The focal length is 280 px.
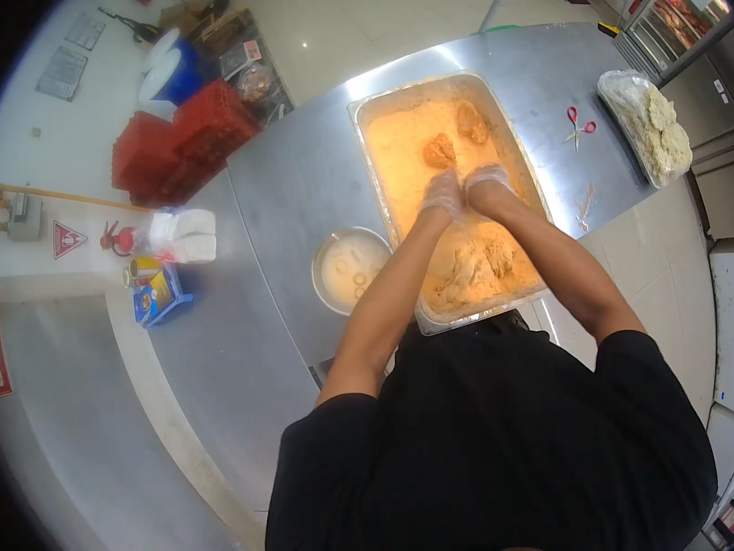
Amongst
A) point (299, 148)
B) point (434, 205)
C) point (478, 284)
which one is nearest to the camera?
point (434, 205)

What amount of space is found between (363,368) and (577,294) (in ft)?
0.938

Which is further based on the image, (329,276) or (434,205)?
(329,276)

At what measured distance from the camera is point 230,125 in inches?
43.99

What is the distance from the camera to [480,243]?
0.580 metres

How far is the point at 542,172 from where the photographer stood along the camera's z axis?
0.587 m

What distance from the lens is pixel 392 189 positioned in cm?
64.2

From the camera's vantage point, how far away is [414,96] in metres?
0.557

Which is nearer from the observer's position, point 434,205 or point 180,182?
point 434,205

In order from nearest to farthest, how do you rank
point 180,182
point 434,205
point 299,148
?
point 434,205 → point 299,148 → point 180,182

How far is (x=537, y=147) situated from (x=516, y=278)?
0.365m

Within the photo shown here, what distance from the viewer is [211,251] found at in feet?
2.547

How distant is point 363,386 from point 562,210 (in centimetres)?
63.4

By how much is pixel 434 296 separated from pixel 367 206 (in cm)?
27.8

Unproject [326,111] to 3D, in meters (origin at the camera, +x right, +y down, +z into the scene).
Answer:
(-0.132, -0.491, 0.740)

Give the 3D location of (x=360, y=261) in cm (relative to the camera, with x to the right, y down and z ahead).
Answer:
(-1.4, -3.3, 65.4)

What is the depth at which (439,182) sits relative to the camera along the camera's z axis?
45.0 cm

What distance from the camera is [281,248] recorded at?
75.4cm

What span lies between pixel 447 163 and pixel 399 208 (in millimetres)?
154

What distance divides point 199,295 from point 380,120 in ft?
2.557

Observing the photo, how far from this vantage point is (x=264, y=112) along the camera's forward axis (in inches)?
62.29

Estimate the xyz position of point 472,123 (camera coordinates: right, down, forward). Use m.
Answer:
(0.239, -0.360, 0.560)

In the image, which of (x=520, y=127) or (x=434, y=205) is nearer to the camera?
(x=434, y=205)
